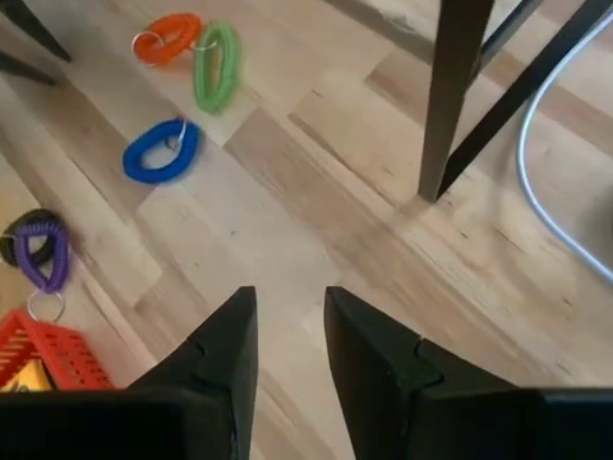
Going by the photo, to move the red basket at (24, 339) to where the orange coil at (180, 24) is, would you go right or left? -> Right.
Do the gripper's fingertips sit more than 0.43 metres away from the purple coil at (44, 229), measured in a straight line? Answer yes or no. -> No.
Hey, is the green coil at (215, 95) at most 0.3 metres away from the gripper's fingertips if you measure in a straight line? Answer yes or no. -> Yes.
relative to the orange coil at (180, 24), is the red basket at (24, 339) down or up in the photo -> Down.
